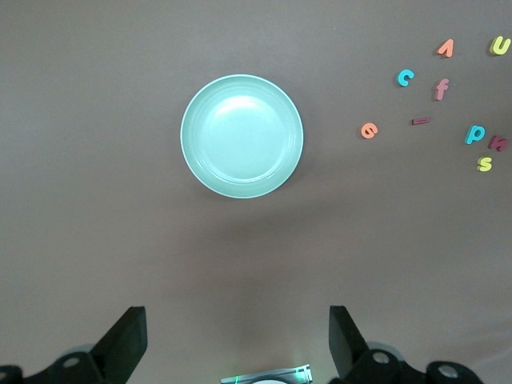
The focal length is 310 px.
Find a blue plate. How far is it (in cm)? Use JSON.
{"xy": [242, 136], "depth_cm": 51.4}
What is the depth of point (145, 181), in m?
0.54
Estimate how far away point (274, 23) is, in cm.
47.5
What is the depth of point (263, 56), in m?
0.49
